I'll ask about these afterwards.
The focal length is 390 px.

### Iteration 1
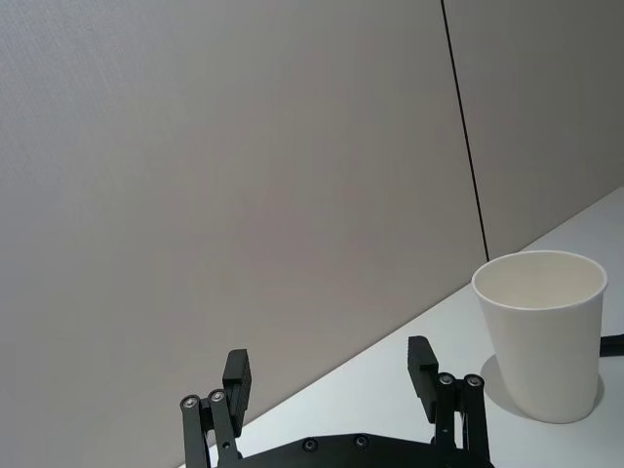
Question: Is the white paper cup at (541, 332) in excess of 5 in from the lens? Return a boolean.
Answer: true


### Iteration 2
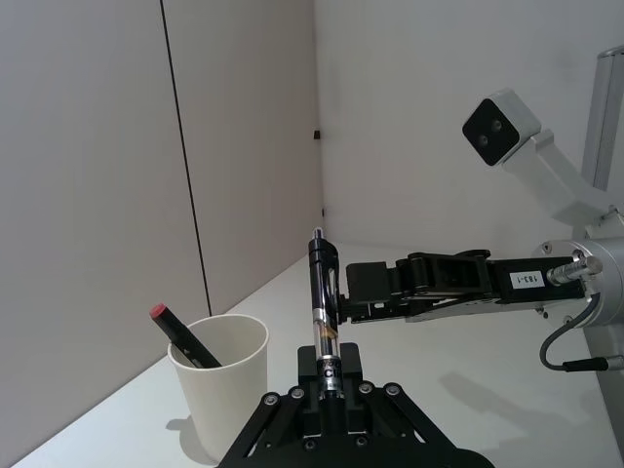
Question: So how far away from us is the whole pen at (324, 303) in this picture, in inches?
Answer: 6.5

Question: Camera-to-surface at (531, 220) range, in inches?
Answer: 27.7

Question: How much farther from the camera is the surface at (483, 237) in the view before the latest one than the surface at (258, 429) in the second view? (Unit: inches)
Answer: 15.1

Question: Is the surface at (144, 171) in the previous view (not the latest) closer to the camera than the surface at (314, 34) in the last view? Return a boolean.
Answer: true

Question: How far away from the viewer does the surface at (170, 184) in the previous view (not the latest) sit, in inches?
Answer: 12.9

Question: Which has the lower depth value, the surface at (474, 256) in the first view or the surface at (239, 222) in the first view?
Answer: surface at (239, 222) in the first view

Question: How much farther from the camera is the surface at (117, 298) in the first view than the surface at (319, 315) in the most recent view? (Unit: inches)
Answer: 6.2

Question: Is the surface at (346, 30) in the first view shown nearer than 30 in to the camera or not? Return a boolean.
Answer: true

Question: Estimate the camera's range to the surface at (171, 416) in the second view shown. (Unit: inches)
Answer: 16.3

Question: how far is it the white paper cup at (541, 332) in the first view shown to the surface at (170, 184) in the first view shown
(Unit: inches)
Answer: 11.9

